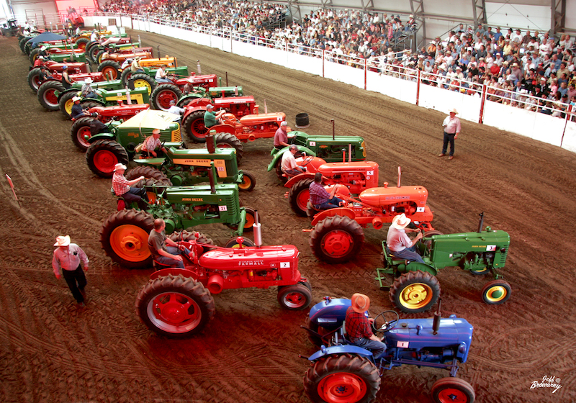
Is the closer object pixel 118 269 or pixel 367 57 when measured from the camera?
pixel 118 269

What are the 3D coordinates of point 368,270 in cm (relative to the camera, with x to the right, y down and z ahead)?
(124, 108, 707)

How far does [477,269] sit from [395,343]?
2.25 m

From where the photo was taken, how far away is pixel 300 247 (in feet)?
25.5

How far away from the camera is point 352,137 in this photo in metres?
10.0

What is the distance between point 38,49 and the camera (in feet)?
70.6

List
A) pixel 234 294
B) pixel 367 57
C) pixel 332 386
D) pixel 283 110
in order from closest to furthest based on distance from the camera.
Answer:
1. pixel 332 386
2. pixel 234 294
3. pixel 283 110
4. pixel 367 57

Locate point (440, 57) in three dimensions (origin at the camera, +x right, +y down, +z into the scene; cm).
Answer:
(542, -514, 1627)

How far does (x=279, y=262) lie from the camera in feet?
19.3

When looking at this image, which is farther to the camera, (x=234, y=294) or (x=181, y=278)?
(x=234, y=294)

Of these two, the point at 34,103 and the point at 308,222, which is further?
the point at 34,103

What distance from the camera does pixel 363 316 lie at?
176 inches

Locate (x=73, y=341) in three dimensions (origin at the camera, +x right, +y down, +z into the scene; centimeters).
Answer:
(-274, 179, 584)

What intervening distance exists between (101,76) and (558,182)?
49.4 feet

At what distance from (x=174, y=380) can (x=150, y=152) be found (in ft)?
17.4

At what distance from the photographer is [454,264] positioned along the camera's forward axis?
6.33 meters

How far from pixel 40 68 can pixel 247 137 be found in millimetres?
10328

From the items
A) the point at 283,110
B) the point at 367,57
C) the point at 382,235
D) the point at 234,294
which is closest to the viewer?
the point at 234,294

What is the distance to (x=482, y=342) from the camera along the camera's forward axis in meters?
5.60

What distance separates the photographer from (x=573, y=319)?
19.5 feet

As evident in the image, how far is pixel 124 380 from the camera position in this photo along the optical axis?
5.25 m

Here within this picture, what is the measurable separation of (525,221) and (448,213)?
1.34 m

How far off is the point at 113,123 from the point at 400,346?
922cm
